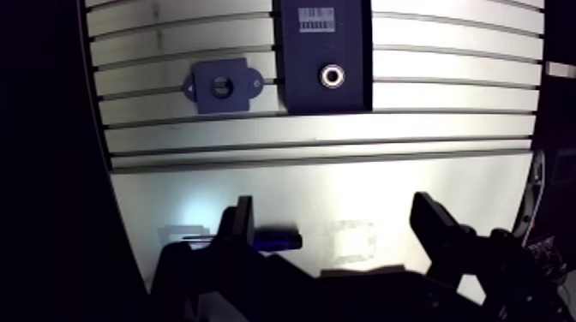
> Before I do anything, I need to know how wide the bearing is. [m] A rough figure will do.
My estimate is 0.04m.
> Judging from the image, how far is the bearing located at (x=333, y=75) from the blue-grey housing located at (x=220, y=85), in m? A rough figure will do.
roughly 0.16m
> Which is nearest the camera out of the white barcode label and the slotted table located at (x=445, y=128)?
The white barcode label is closer to the camera.
